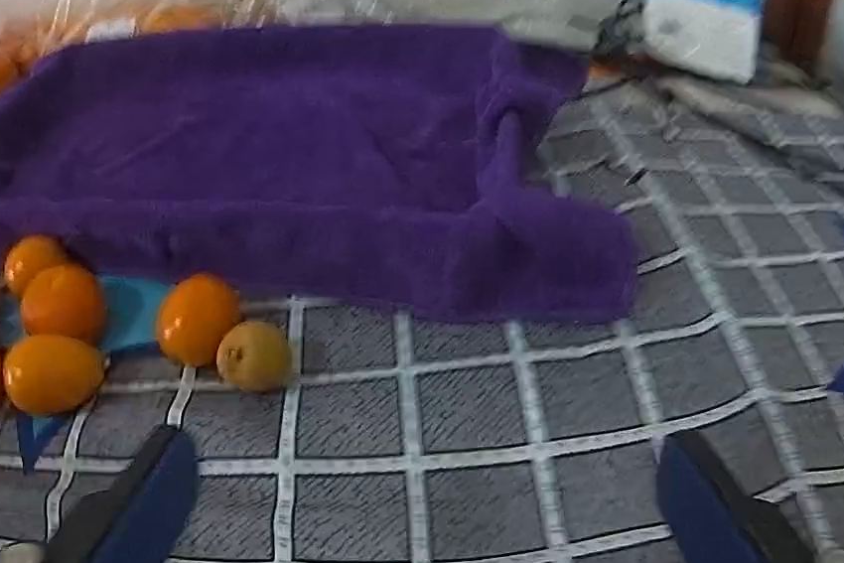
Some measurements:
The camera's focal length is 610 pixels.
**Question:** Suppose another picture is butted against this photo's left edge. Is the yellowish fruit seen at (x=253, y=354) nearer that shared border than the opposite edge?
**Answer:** Yes.

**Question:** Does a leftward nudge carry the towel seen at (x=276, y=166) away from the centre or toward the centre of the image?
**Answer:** Away from the centre.

